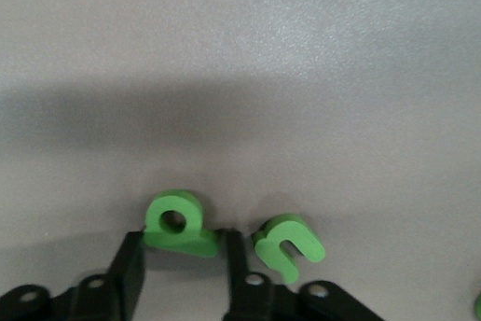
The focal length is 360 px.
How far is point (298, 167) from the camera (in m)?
0.15
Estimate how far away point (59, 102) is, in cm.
15.2
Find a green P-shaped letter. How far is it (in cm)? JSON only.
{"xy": [190, 238], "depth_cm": 14.5}
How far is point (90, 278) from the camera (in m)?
0.12
